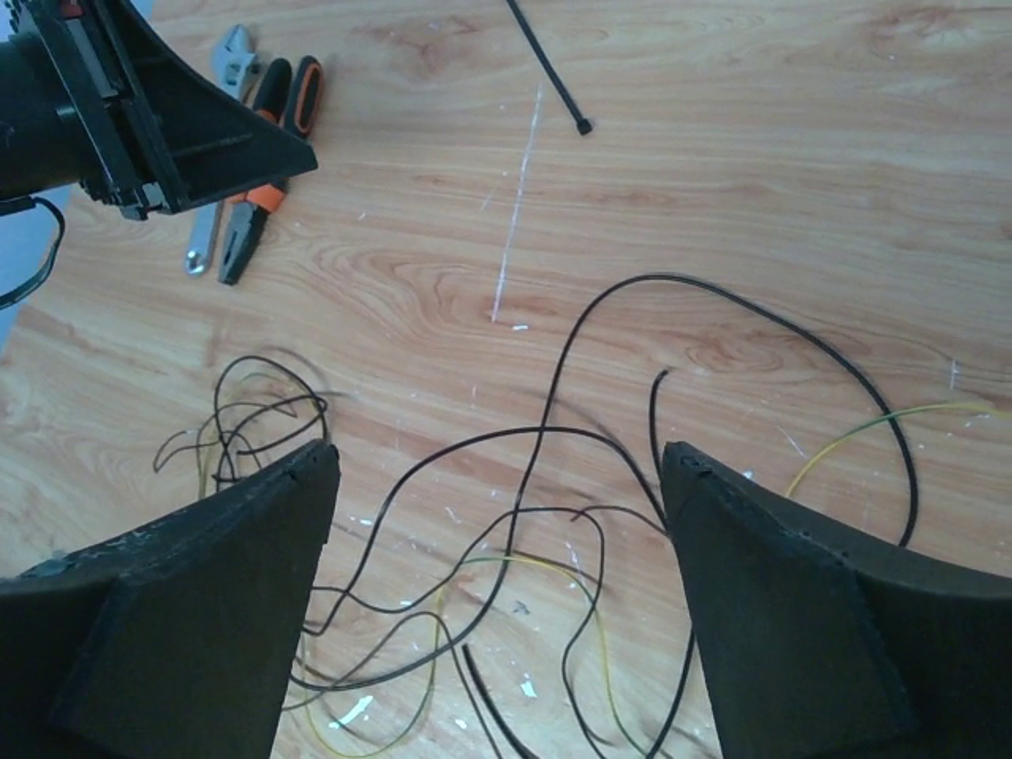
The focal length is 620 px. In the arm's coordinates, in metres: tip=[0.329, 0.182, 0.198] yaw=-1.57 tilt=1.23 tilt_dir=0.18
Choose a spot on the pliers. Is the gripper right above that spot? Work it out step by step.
Pliers: pixel (286, 101)
Going straight down, the gripper lands at: (640, 516)
Gap right in the picture ≈ -0.261 m
Gap up in the picture ≈ 0.334 m
Picture right, in the arm's axes = (cos(yaw), sin(yaw)) = (cos(-1.57), sin(-1.57)) = (0.001, -1.000)
Picture up, in the arm's axes = (-sin(yaw), cos(yaw)) = (1.000, 0.001)
Move = gap right × picture right + gap up × picture up = -0.261 × (0.001, -1.000) + 0.334 × (1.000, 0.001) = (0.334, 0.261) m
New position = tip + move = (0.329, 0.182) + (0.334, 0.261) = (0.663, 0.443) m
Distance to move = √(0.334² + 0.261²) = 0.424 m
Lined up (within 0.02 m)? 0.424 ≥ 0.02, so no
